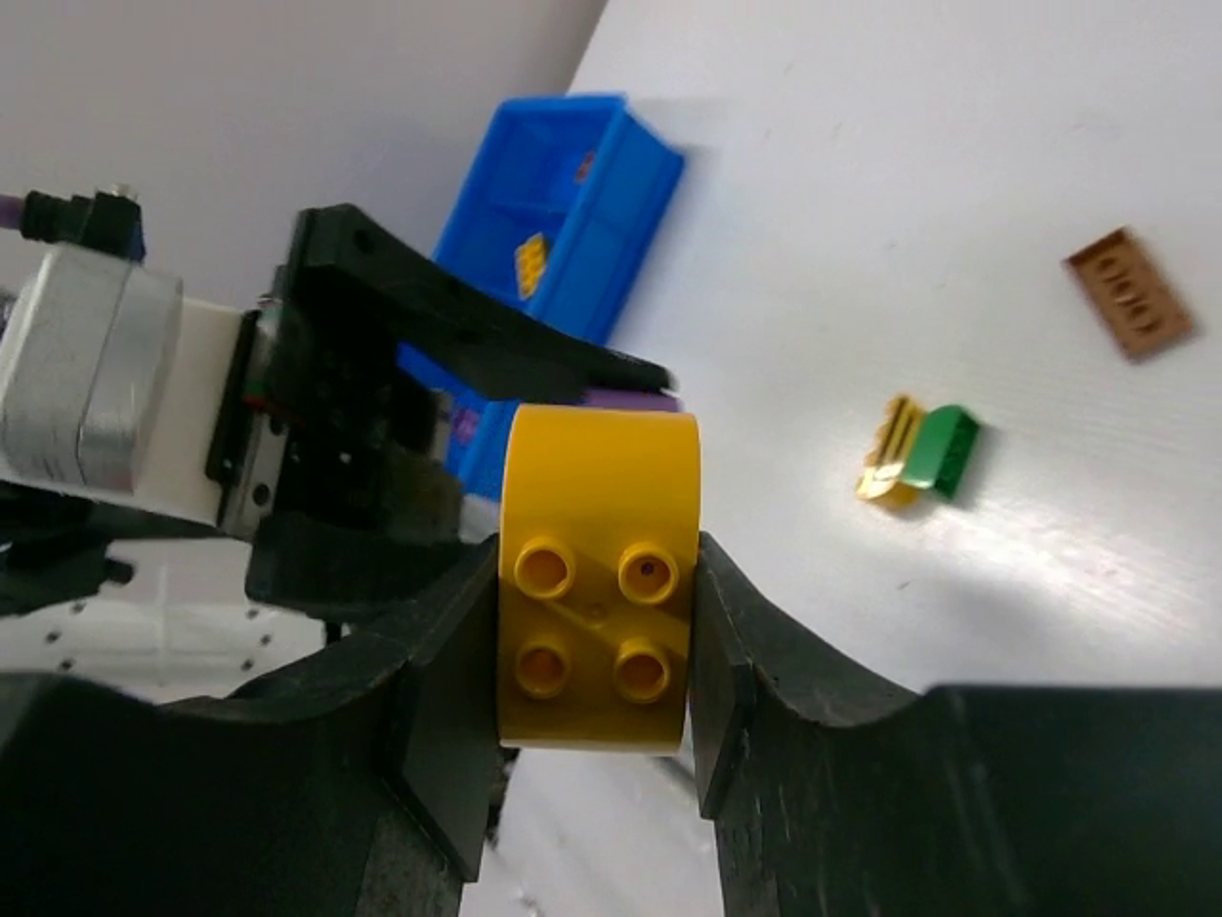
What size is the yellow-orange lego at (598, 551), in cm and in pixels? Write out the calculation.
Real size ~ 5.6 cm
Edge pixels: (590, 747), (604, 411)
Size in pixels = sqrt((604 - 590)**2 + (747 - 411)**2) = 336 px
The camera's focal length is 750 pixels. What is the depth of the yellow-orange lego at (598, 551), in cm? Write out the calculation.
Distance from the camera = focal length * real size / size in pixels = 750 * 5.6 / 336 = 12.5 cm
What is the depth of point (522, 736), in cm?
12.3
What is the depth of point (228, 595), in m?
0.761
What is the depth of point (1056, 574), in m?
0.365
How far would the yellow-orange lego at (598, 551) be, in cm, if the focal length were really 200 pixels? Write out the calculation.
Distance from the camera = focal length * real size / size in pixels = 200 * 5.6 / 336 = 3.3 cm
